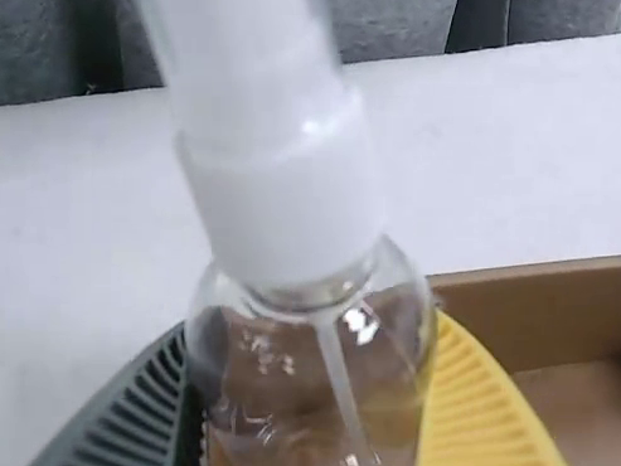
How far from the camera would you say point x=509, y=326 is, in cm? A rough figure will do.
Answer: Approximately 17cm.
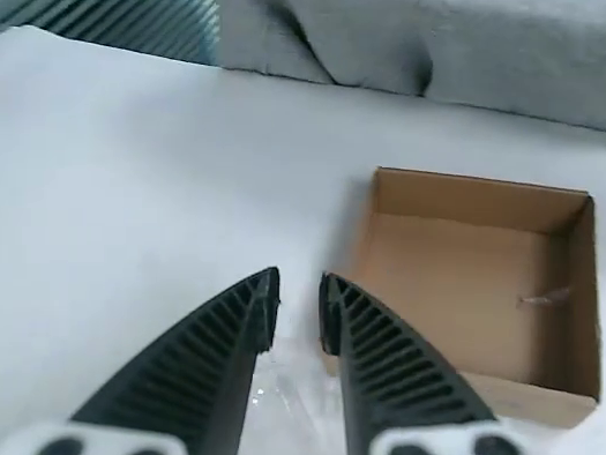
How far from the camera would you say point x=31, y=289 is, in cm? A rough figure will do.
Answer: Approximately 43cm.
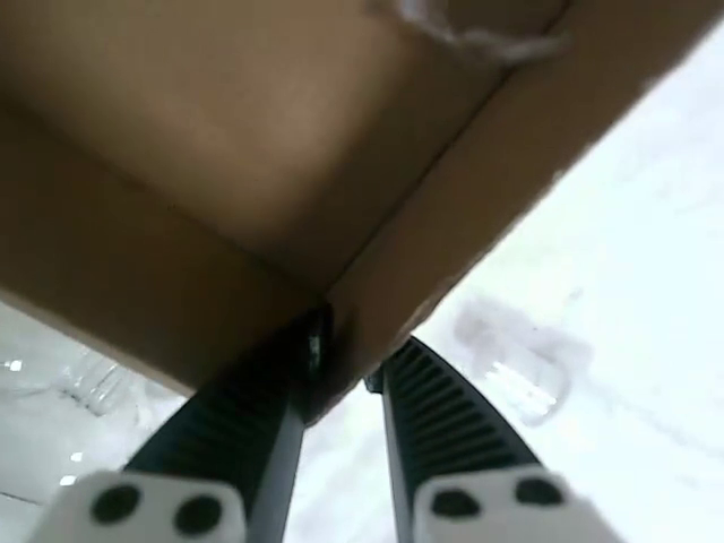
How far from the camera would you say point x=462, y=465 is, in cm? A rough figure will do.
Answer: Approximately 9cm.
